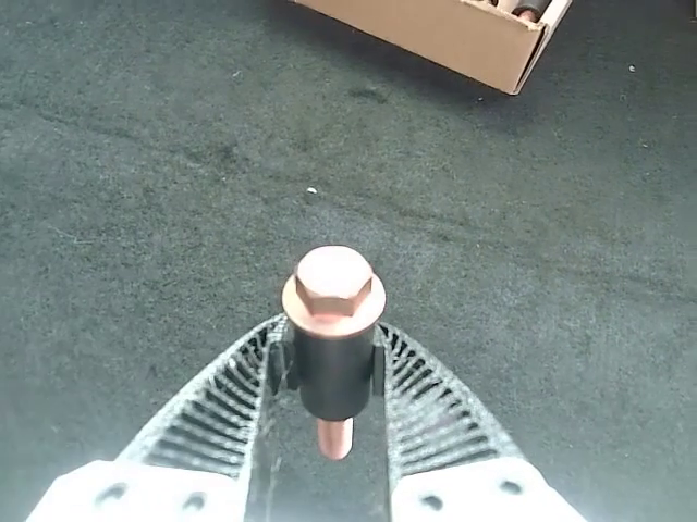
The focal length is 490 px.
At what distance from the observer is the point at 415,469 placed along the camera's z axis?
3.27 inches

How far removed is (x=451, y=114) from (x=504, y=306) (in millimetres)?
103

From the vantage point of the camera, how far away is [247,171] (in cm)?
22.4

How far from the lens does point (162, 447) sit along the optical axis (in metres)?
0.085

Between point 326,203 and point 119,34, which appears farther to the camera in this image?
point 119,34

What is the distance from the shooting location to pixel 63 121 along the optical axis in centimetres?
23.3

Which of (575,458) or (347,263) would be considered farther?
(575,458)

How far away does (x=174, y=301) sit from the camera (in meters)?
0.195

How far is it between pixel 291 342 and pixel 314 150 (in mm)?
135

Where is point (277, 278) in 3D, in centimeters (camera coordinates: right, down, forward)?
(-2.7, 1.0, 20.2)

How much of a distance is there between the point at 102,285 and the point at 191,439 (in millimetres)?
130

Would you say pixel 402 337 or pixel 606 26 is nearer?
pixel 402 337

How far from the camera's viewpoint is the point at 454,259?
209 millimetres

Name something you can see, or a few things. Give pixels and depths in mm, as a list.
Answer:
- sleeve (333, 380): 117 mm

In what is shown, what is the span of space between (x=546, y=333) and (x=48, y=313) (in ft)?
0.630

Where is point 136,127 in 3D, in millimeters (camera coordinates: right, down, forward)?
(-97, -59, 233)

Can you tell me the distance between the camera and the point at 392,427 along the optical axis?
0.301ft

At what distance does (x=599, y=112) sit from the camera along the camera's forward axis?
251 mm
